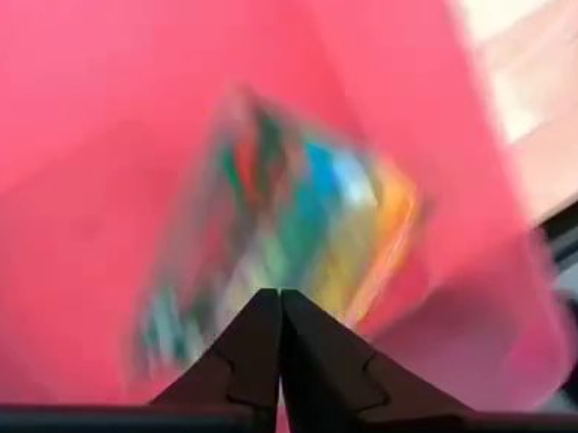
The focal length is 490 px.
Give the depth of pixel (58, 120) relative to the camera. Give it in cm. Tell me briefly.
Relative to the camera, pixel (58, 120) sits at a depth of 16.7 centimeters.
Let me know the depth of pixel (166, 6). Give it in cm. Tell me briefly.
The camera is separated from pixel (166, 6) by 17.0 centimeters.
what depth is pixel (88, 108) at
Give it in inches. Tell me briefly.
From the viewpoint of this photo, pixel (88, 108) is 6.7 inches away.
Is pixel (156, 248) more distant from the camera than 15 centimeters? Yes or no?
Yes
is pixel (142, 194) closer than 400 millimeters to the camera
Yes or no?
Yes
